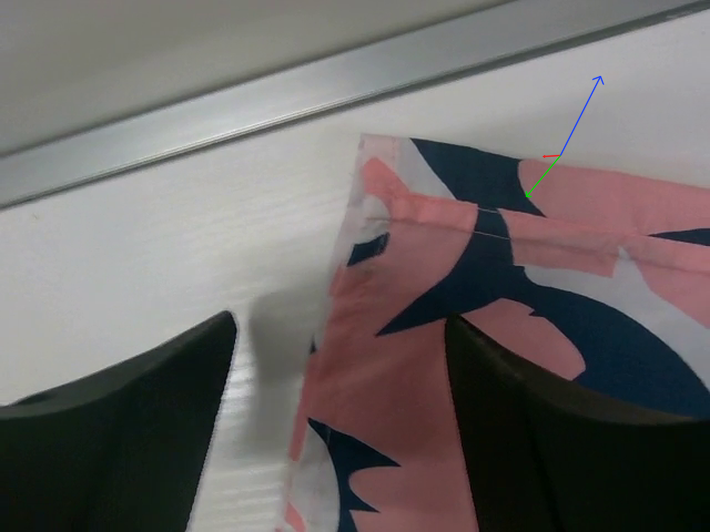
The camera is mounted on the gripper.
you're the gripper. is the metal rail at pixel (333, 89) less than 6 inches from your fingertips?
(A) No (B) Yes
B
